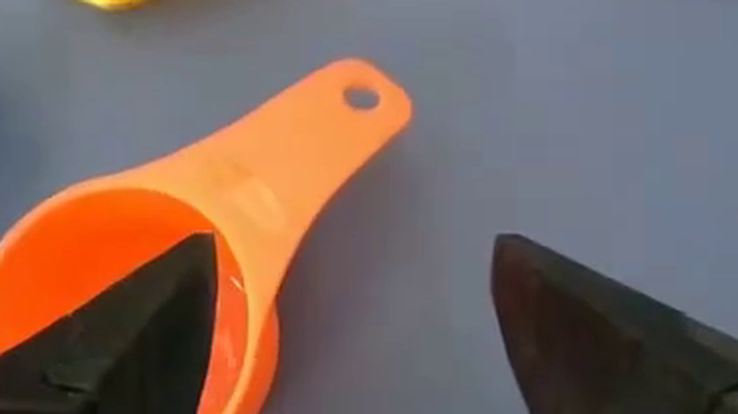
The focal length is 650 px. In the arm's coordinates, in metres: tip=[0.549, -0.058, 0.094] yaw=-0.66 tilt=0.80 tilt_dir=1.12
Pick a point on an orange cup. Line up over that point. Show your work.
Orange cup: pixel (93, 257)
Where the gripper would land: (396, 333)
Offset right in the image ≈ -0.073 m
Offset up in the image ≈ 0.016 m
Image right, in the arm's axes = (cos(yaw), sin(yaw)) = (cos(-0.66), sin(-0.66)) = (0.790, -0.613)
Image up, in the arm's axes = (-sin(yaw), cos(yaw)) = (0.613, 0.790)
Move = offset right × image right + offset up × image up = -0.073 × (0.790, -0.613) + 0.016 × (0.613, 0.790) = (-0.048, 0.057) m
New position = tip + move = (0.549, -0.058) + (-0.048, 0.057) = (0.501, -0.001) m
Distance to move = √((-0.048)² + 0.057²) = 0.075 m
Lined up before moving (within 0.02 m)? 0.075 ≥ 0.02, so no
